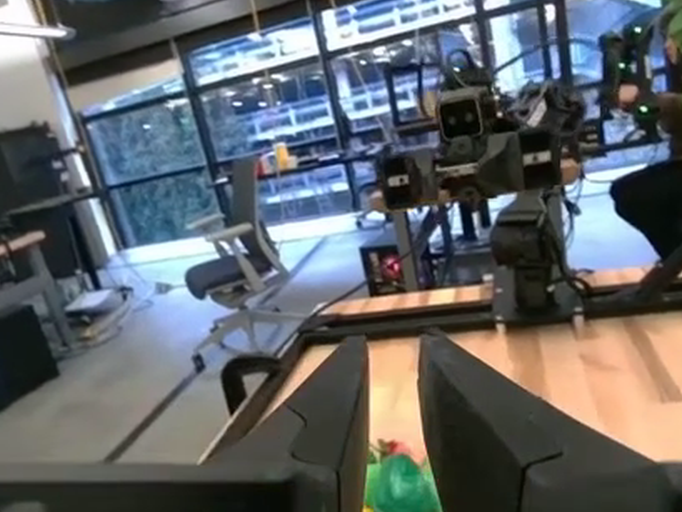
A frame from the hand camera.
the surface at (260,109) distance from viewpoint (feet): 15.6
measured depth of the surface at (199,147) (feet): 16.3
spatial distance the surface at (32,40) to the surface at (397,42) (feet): 10.3
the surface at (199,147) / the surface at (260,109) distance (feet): 2.3
